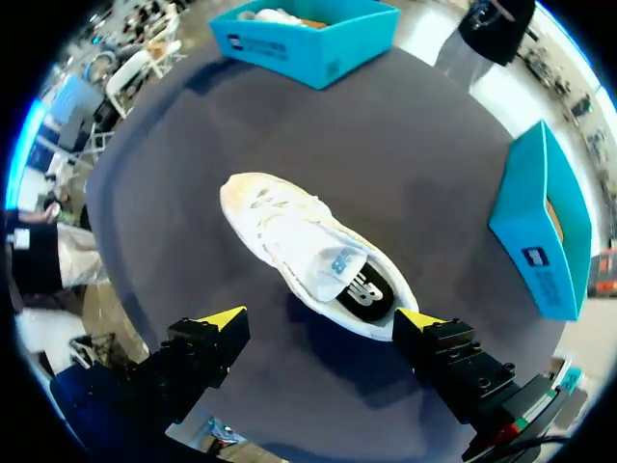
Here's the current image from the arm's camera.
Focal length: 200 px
Which is farther from the spot the photo was taken from, the tongue at 336,260 or the insole at 366,294? Tell me briefly.
The insole, I'd say.
Which is nearest the camera out of pixel 316,391 and pixel 414,94? Tell me briefly.
Closer: pixel 316,391
From the camera, how far is pixel 172,279? Answer in centimetres. Tell me briefly.
Pixel 172,279 sits about 28.1 cm away.
what is distance of pixel 436,291 to the camera
Answer in centimetres. Tell me briefly.
Its depth is about 27.8 cm.
Looking at this photo, what's the depth of pixel 457,191? Answer in centimetres. Tell me briefly.
The depth is 29.8 cm.
the camera and pixel 449,213 more than 20 cm apart? True or false?
True
What distance is pixel 202,95 from the camera at? Answer in centimetres. Tell me briefly.
Depth: 33.0 cm.
